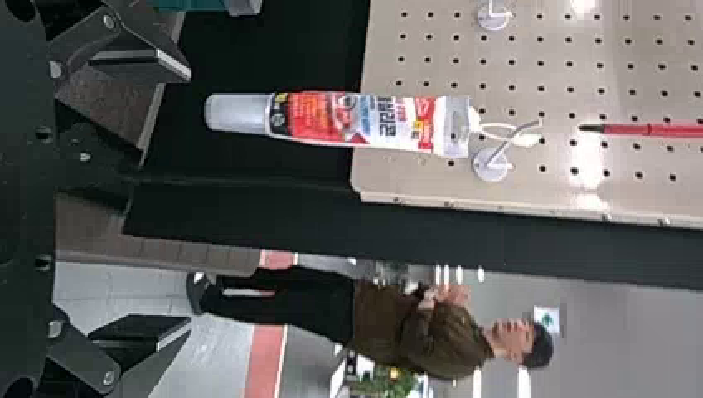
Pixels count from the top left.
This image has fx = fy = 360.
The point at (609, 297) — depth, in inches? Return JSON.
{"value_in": 140}
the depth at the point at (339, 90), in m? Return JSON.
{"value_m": 0.43}
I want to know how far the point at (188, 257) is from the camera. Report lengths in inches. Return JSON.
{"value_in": 22}
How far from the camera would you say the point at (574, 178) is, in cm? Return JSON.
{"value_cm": 34}
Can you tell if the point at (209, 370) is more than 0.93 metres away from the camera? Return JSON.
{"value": true}
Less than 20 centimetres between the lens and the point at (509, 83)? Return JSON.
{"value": false}
